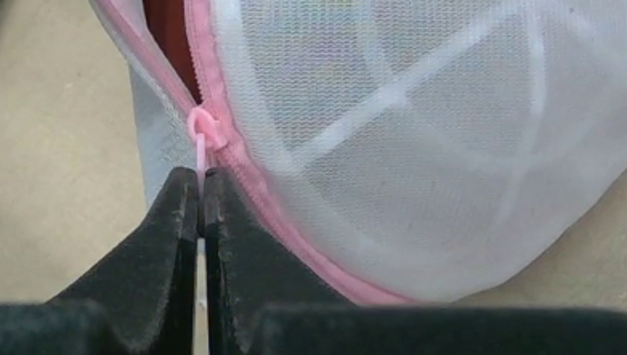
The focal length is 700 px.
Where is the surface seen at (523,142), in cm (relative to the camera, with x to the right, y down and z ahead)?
(4.9, -0.9, 17.6)

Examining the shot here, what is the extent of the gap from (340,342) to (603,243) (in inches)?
8.90

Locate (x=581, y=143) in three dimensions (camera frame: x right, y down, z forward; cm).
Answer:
(6.7, -0.9, 18.8)

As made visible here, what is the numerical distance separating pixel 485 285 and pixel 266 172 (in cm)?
7.7

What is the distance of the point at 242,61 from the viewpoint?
0.14 meters

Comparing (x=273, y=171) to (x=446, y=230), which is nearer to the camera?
(x=273, y=171)

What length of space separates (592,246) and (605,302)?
0.02 metres

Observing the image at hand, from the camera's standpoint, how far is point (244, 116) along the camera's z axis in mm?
146

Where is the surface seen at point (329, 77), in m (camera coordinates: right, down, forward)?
(0.003, -0.022, 0.152)

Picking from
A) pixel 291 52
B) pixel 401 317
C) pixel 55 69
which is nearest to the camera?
pixel 401 317

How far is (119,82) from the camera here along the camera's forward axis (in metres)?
0.33

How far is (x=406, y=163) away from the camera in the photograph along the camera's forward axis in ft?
0.54

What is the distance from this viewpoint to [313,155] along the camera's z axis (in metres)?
0.15

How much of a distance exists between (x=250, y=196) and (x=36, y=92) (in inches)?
9.63

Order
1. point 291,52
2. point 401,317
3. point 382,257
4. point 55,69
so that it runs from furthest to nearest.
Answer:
point 55,69
point 382,257
point 291,52
point 401,317

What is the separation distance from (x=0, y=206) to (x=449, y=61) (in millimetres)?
255

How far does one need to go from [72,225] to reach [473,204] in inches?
8.01

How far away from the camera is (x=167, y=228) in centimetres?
10.4

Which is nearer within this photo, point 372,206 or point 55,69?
point 372,206

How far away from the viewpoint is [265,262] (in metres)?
0.09

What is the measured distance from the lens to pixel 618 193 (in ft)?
0.81

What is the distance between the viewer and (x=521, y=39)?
6.65 inches

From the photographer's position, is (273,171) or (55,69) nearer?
(273,171)
